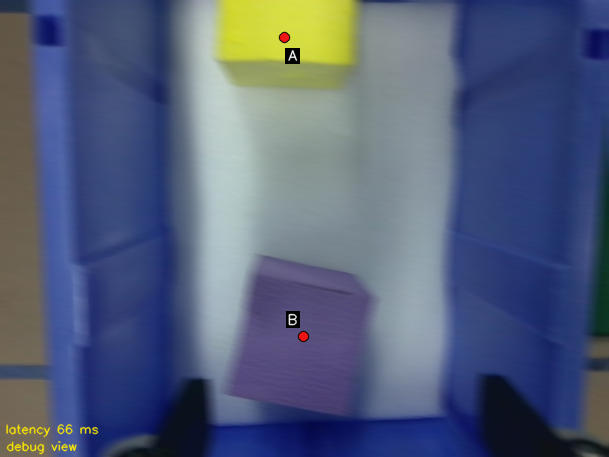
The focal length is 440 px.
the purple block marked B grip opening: 58 millimetres
